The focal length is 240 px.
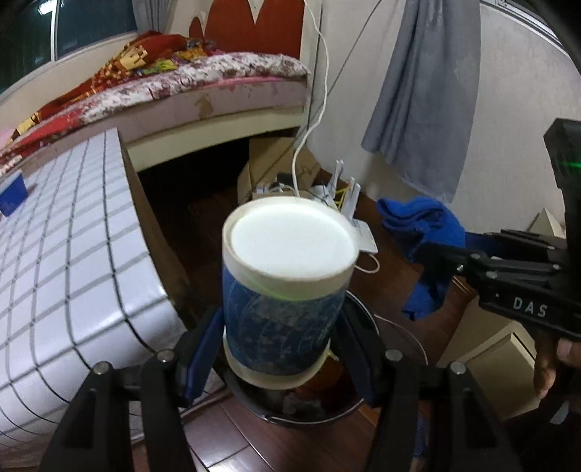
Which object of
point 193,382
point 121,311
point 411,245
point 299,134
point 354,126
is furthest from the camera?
point 299,134

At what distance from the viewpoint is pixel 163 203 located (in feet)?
2.87

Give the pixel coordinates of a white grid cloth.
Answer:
[56,264]

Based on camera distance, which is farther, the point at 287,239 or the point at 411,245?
the point at 411,245

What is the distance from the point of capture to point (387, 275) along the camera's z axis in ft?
2.33

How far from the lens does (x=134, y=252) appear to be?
0.14 metres

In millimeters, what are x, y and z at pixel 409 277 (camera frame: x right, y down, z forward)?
(404, 136, 711)

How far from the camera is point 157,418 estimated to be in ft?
0.13

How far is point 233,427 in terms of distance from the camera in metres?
0.36

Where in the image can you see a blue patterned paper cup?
[285,291]

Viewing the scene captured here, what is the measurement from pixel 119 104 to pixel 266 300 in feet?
2.14

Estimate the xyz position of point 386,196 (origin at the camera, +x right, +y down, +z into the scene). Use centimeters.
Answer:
(36.4, -15.3, 82.6)

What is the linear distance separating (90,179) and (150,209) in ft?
0.46

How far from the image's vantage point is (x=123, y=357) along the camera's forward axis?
0.348 ft

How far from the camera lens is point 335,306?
8.6cm

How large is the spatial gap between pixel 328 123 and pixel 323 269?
94.8 centimetres

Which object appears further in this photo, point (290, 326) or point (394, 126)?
point (394, 126)

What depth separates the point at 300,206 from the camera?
0.340 feet

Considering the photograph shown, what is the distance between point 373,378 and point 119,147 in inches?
17.32

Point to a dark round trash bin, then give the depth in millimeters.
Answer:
[304, 413], 351 millimeters
